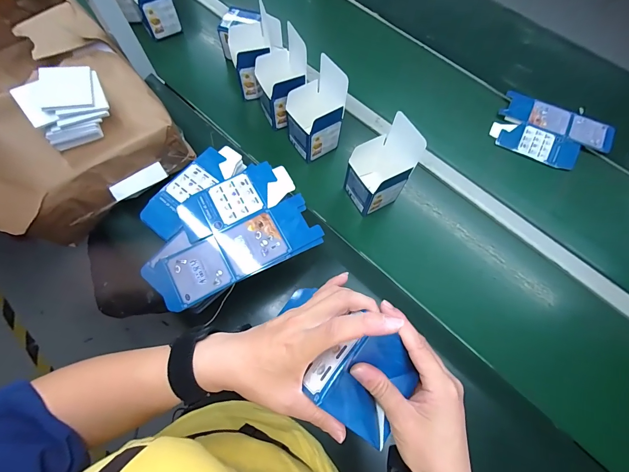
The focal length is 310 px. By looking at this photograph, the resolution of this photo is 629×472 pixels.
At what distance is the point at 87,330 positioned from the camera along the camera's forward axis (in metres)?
1.243

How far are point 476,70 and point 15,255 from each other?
5.735 ft

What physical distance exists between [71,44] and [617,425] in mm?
1319

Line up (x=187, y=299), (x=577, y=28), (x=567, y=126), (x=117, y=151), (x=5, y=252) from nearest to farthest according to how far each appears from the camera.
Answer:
(x=187, y=299)
(x=117, y=151)
(x=567, y=126)
(x=5, y=252)
(x=577, y=28)

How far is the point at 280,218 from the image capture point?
477 millimetres

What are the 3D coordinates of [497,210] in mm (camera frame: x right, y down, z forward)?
(375, -51, 635)

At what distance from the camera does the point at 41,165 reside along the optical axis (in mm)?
521

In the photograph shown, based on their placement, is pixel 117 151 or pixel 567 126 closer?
pixel 117 151

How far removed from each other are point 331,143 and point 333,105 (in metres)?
0.082

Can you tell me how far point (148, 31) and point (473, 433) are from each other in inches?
44.87

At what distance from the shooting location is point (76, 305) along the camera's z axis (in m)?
1.249

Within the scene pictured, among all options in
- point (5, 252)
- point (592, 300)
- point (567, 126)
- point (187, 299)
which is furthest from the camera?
point (5, 252)

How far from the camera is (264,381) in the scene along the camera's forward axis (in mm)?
230

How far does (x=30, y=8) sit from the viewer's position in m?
0.693

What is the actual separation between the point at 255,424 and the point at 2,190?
55.2 cm

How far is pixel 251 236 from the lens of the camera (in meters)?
0.466

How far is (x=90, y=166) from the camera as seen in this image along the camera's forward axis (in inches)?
20.95

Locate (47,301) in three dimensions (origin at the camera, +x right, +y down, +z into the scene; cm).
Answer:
(-106.8, 26.3, 123.8)

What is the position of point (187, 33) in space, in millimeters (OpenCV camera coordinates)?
(-331, -526, 806)

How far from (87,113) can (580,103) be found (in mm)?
1005

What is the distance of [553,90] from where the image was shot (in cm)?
70.6

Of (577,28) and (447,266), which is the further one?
(577,28)

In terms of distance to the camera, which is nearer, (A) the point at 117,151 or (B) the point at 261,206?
(B) the point at 261,206
